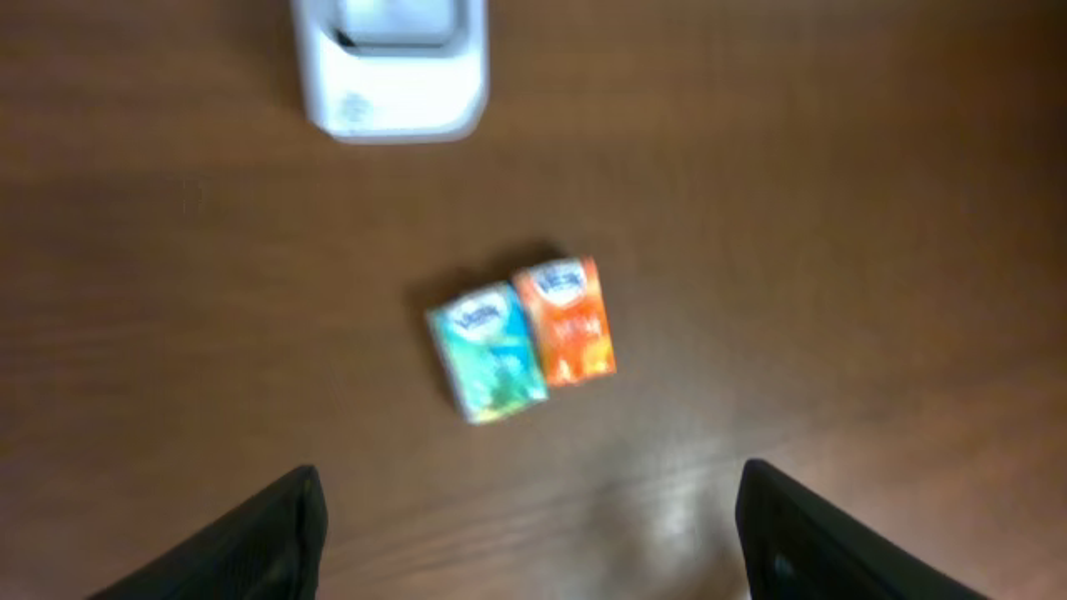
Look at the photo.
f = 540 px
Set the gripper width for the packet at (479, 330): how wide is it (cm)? 5.3 cm
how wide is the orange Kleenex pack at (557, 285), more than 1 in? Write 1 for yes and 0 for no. 1
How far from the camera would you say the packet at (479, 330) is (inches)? 12.8 in
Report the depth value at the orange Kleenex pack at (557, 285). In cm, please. 34.2 cm
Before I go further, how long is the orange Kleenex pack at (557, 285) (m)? 0.079 m
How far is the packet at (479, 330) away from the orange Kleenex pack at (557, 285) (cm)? 5.8 cm
